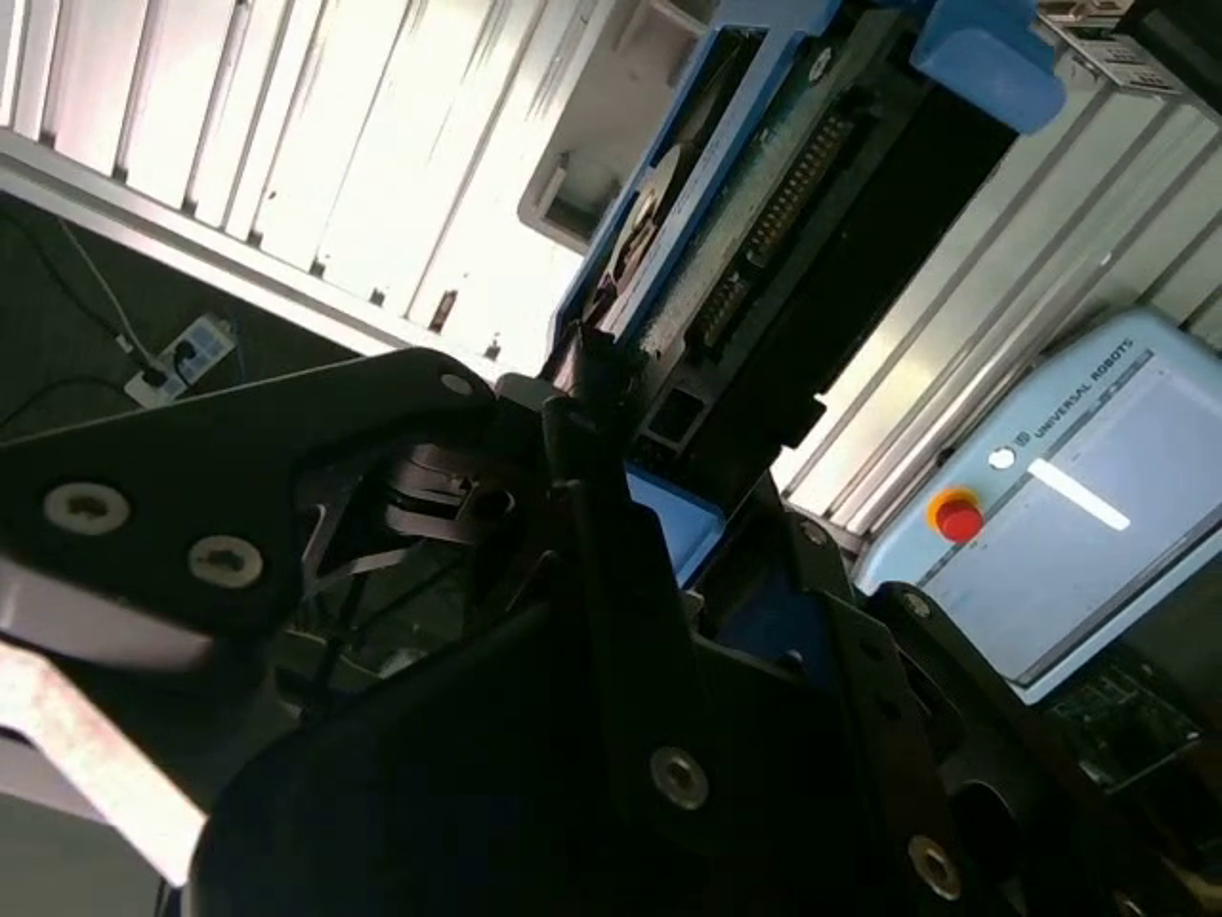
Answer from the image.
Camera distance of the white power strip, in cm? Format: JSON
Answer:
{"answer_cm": 134.2}
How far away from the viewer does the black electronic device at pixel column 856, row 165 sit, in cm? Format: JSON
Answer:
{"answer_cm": 10.4}
